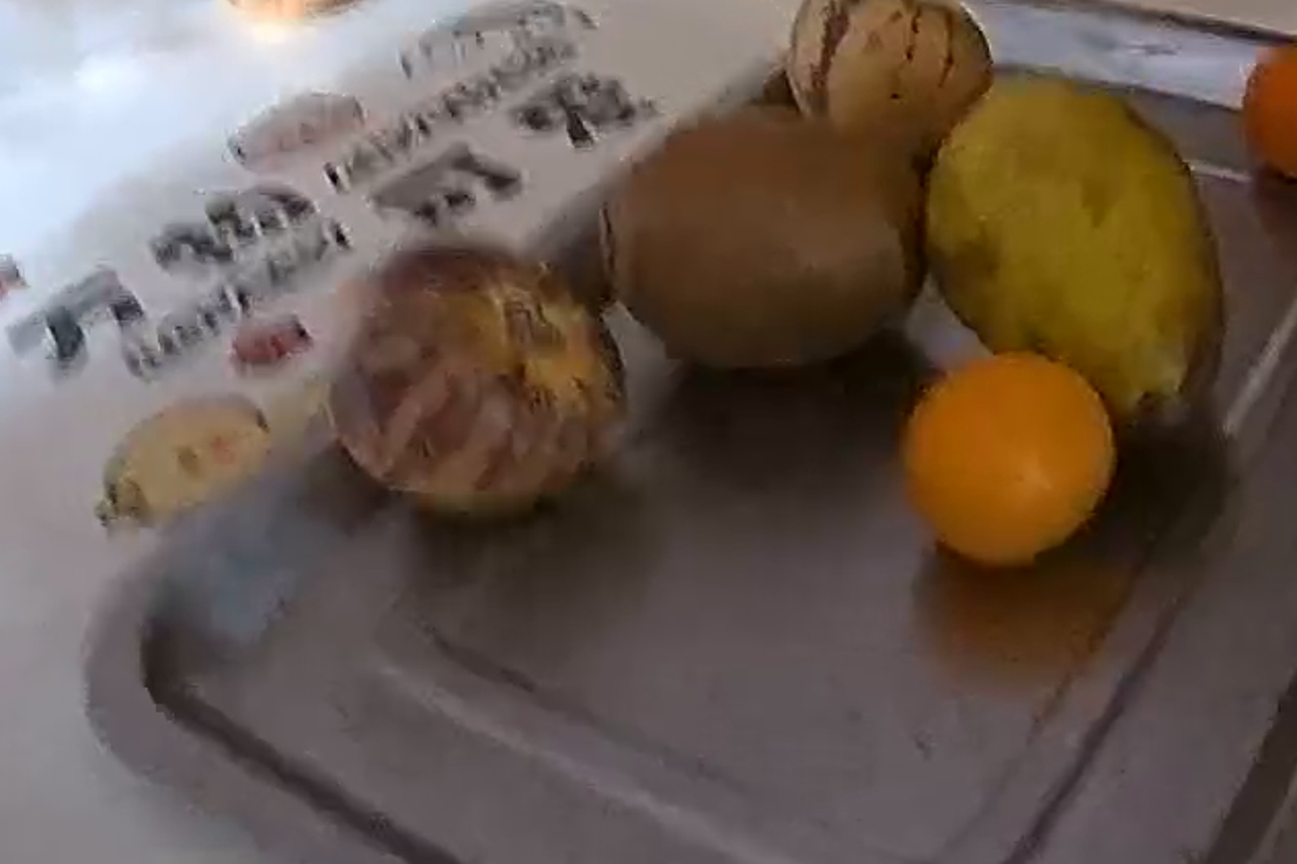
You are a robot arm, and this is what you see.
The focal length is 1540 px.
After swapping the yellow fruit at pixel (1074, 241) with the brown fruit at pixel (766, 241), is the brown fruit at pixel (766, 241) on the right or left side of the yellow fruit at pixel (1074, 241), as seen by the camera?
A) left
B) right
B
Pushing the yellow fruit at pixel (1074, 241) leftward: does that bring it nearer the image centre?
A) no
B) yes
B
